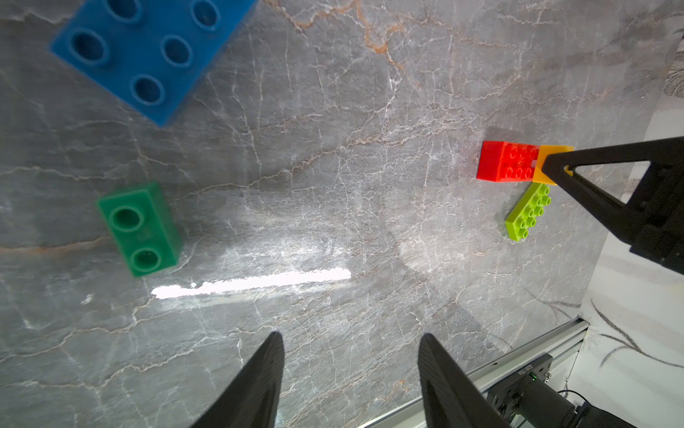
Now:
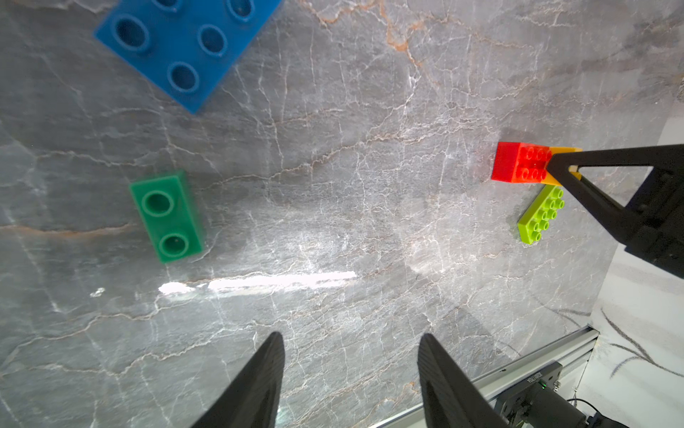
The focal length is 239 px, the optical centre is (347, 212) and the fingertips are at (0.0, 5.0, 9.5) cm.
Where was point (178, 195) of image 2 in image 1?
[148, 210]
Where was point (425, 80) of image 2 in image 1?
[407, 82]
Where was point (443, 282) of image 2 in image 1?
[431, 282]
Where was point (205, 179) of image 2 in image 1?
[180, 190]
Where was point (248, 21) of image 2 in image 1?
[214, 30]
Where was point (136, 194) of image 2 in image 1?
[104, 210]
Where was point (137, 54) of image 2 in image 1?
[97, 67]
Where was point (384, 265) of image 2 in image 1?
[370, 268]
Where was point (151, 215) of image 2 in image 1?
[120, 230]
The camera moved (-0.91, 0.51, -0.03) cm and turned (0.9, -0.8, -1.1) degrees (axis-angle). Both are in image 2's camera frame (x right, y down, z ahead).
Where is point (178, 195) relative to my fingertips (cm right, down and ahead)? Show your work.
Same point in image 1: (148, 210)
Lens distortion: small
With the camera's turn undone = (148, 210) rotated by (-0.9, 0.8, 1.1) degrees = (154, 210)
Parallax in x = 154 - 178 = -24 px
Pixels from centre = 154 - 347 = -193 px
Depth = (focal length × move right - pixels from centre × move ahead) / parallax = (239 × (-0.91) - (-193) × (-0.03)) / (-24) = (-217.49 - 5.79) / (-24) = -223.28 / (-24) = 9.3 cm
Right of the camera = (x - centre x) × depth / focal length = (178 - 347) × 9.3 / 239 = -6.6 cm
Down from the camera = (y - centre y) × depth / focal length = (195 - 212) × 9.3 / 239 = -0.7 cm
Offset = (right, down, depth) - fingertips = (-6.6, -0.7, 9.3) - (0.0, 5.0, 9.5) = (-6.6, -5.7, -0.2) cm
Between the fingers? no
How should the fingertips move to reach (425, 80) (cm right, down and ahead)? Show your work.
Same point in image 1: (407, 82)
Lens distortion: small
With the camera's turn undone = (407, 82) rotated by (-0.9, 0.8, 1.1) degrees = (412, 88)
Parallax in x = 412 - 425 = -13 px
Pixels from centre = 412 - 347 = 65 px
Depth = (focal length × move right - pixels from centre × move ahead) / parallax = (239 × (-0.91) - 65 × (-0.03)) / (-13) = (-217.49 - (-1.95)) / (-13) = -215.54 / (-13) = 16.6 cm
Right of the camera ≈ 5.4 cm
Down from the camera ≈ -8.6 cm
Offset = (right, down, depth) - fingertips = (5.4, -8.6, 16.6) - (0.0, 5.0, 9.5) = (5.4, -13.6, 7.1) cm
Between the fingers? no
